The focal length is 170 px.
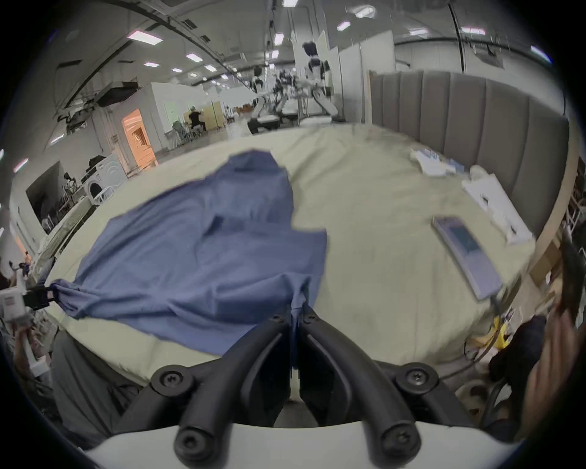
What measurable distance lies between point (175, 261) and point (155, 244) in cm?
11.2

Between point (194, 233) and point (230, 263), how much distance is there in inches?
4.97

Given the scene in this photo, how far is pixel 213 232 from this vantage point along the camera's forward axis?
0.810 ft

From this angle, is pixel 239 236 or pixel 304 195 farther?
pixel 304 195

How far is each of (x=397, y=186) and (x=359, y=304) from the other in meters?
0.267

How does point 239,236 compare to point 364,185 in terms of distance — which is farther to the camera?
point 364,185

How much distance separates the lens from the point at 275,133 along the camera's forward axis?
82.9cm

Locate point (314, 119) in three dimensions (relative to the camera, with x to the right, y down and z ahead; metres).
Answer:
(0.312, -1.650, 2.129)

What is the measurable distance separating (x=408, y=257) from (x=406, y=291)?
0.160ft

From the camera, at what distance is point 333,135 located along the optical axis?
2.149ft

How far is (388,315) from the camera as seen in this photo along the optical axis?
14.2 cm

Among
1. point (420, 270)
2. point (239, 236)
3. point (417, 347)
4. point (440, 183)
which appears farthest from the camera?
point (440, 183)

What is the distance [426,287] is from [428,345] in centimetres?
6.6

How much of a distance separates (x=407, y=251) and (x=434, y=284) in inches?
2.20

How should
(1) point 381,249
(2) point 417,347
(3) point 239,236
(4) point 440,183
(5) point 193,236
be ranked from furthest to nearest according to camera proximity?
(4) point 440,183, (5) point 193,236, (3) point 239,236, (1) point 381,249, (2) point 417,347

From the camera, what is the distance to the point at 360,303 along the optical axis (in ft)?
0.516

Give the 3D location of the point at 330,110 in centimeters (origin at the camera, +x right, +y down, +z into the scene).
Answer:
(54.6, -182.0, 208.9)

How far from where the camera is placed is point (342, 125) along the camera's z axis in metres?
0.891

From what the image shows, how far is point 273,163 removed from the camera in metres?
0.415

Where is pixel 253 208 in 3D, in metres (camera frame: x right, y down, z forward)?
(-0.066, -0.045, 0.286)

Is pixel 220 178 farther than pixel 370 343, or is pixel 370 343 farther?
pixel 220 178

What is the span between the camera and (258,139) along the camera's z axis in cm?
76.6

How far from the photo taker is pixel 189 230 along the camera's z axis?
271mm
